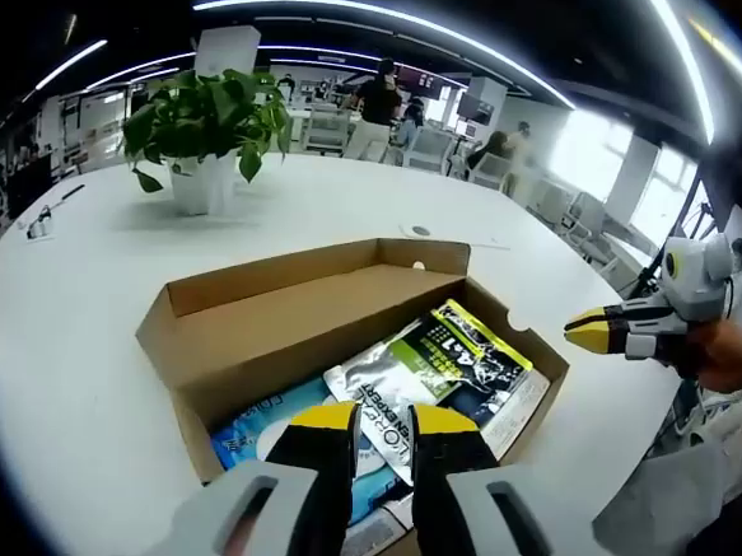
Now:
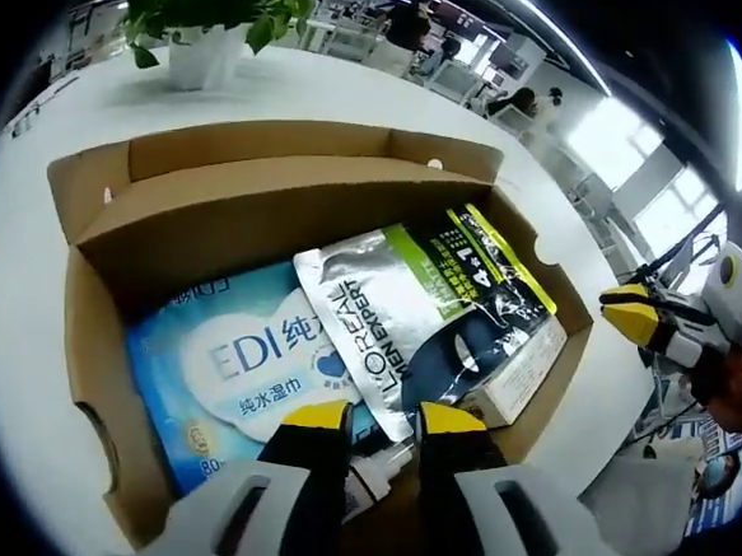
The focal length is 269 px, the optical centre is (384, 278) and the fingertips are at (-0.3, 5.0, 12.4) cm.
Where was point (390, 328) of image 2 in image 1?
[398, 412]
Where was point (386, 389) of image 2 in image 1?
[402, 453]
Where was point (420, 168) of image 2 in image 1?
[406, 274]
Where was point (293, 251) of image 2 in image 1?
[322, 369]
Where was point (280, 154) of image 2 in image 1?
[291, 283]
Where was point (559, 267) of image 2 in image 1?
[531, 331]
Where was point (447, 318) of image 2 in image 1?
[439, 397]
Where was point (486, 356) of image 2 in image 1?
[475, 417]
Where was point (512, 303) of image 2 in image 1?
[492, 371]
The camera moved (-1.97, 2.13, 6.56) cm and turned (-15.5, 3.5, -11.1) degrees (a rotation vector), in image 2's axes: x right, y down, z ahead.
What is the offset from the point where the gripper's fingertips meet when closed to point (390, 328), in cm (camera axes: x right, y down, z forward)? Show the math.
In image 1: (398, 412)
Lens distortion: small
With the camera's turn undone = (398, 412) rotated by (15.5, -3.5, 11.1) degrees = (364, 329)
Shift in x = 364 - 390 = -26 px
Pixels from centre = 364 - 384 = -20 px
Depth = (focal length × move right - pixels from centre × move ahead) / shift = (269 × (-1.97) - (-20) × 6.56) / (-26) = (-529.93 - (-131.2)) / (-26) = -398.73 / (-26) = 15.3 cm
Right of the camera = (x - centre x) × depth / focal length = (390 - 384) × 15.3 / 269 = 0.3 cm
Down from the camera = (y - centre y) × depth / focal length = (328 - 278) × 15.3 / 269 = 2.8 cm
Offset = (right, down, depth) - fingertips = (0.3, 2.8, 15.3) - (-0.3, 5.0, 12.4) = (0.6, -2.2, 2.9) cm
Between the fingers? no
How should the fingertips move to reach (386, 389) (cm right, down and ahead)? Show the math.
In image 1: (402, 453)
Lens distortion: too large to triangulate
Depth ≈ 13.0 cm
Right of the camera ≈ 0.1 cm
Down from the camera ≈ 5.7 cm
Offset = (right, down, depth) - fingertips = (0.1, 5.7, 13.0) - (-0.3, 5.0, 12.4) = (0.4, 0.7, 0.6) cm
Between the fingers? maybe
